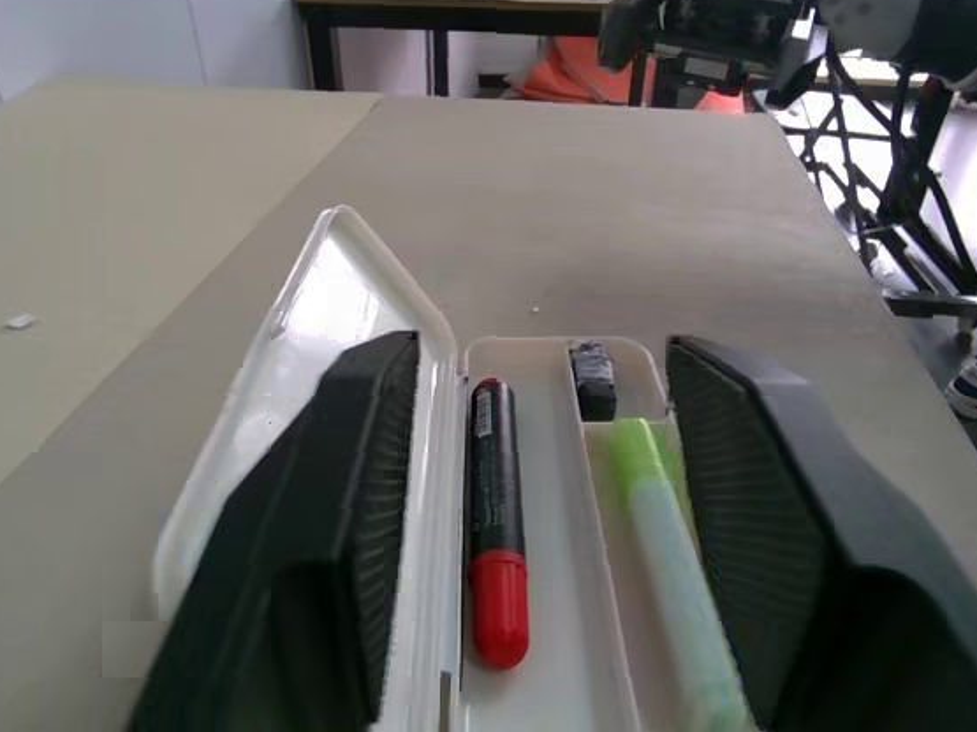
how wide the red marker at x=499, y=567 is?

Looks like 1.7 cm.

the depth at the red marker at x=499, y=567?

21.6 cm.

